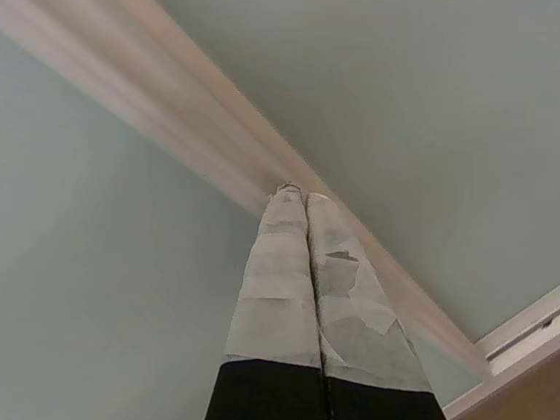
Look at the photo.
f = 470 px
Question: how far is the point at (513,406) from the point at (512,364) in real life
Answer: ~120 mm

Question: Depth to the point at (529,359), please.
Answer: Looks like 618 mm.

Question: From the camera, how far is the point at (512,364)?
Answer: Roughly 604 mm.

Question: Estimate depth: the point at (520,392).
Answer: Roughly 676 mm from the viewpoint.

